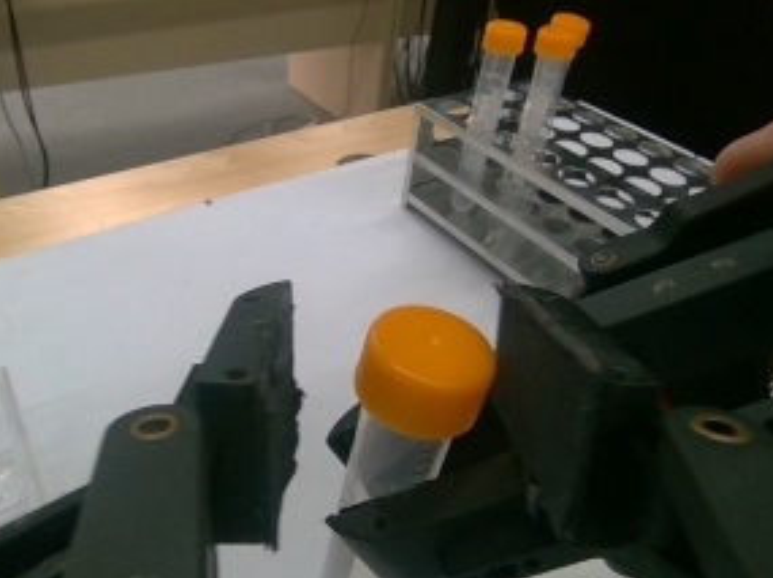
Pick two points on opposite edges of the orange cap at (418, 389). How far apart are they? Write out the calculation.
True span ≈ 2.1 cm
Edges: (404, 434), (444, 313)
Span in pixels = √((444 − 404)² + (434 − 313)²) = 127 px
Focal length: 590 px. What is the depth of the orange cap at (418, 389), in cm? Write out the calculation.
Distance = focal length × true span / span in pixels = 590 × 2.1 / 127 = 9.8 cm
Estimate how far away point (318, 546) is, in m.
0.223
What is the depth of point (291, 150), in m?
0.500
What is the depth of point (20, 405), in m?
0.260
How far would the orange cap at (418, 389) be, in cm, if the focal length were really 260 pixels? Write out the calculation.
Distance = focal length × true span / span in pixels = 260 × 2.1 / 127 = 4.3 cm
